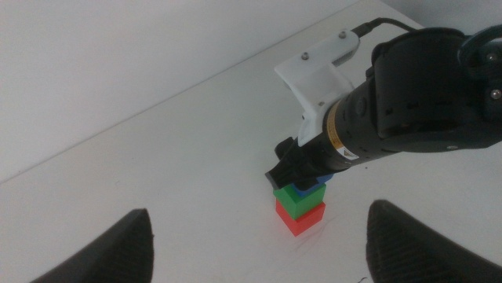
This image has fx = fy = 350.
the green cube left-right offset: Right: 5 cm.
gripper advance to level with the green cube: 28 cm.
